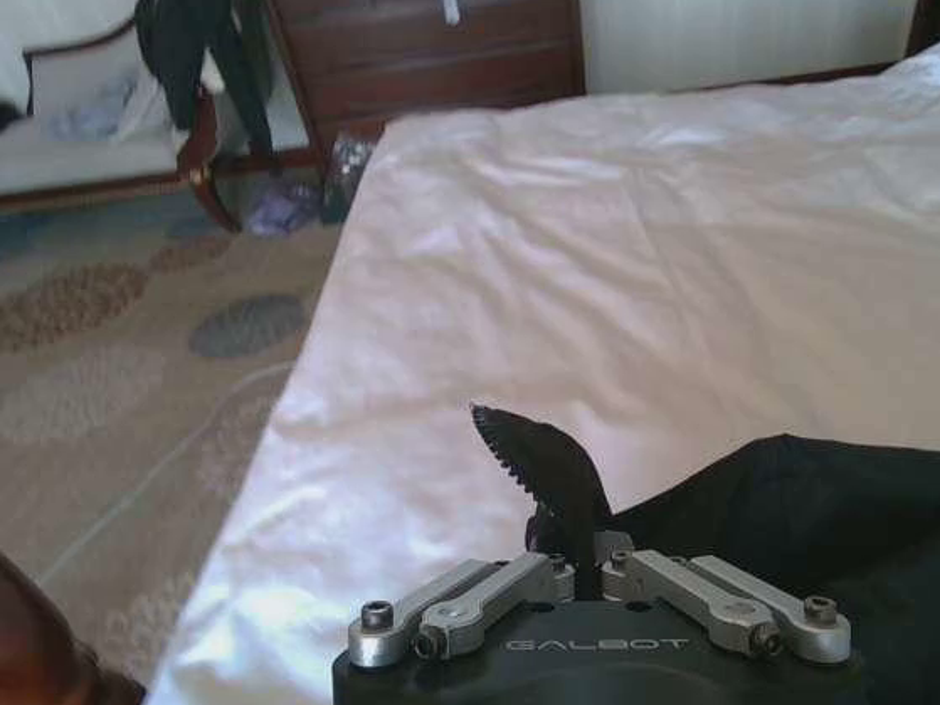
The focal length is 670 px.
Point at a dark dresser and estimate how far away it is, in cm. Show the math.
Pixel: (372, 51)
Edges: (288, 68), (578, 44)
Size in pixels = sqrt((578 - 288)^2 + (68 - 44)^2) = 291 px
Physical size: about 113.3 cm
Distance = focal length * physical size / size in pixels = 670 * 113.3 / 291 = 260.9 cm
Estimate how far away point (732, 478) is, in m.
0.379
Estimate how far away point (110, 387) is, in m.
1.867
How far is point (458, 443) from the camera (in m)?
0.560
